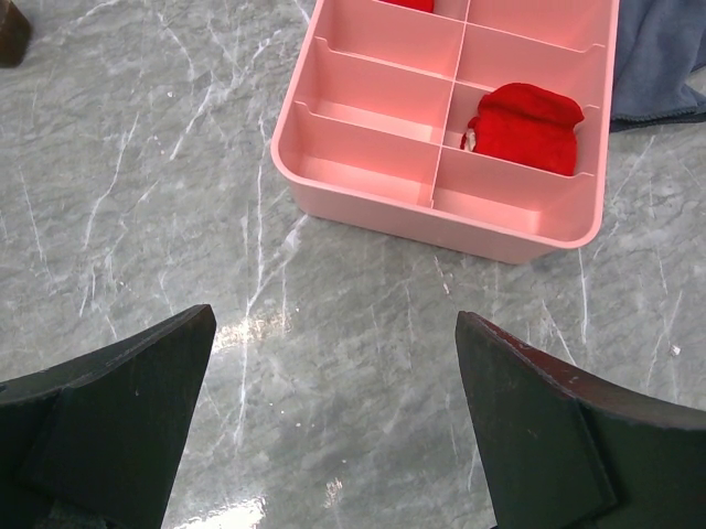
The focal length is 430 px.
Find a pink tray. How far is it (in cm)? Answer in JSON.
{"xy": [391, 79], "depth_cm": 35.1}
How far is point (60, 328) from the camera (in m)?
0.34
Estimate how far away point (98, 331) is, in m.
0.34
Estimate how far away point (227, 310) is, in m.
0.35
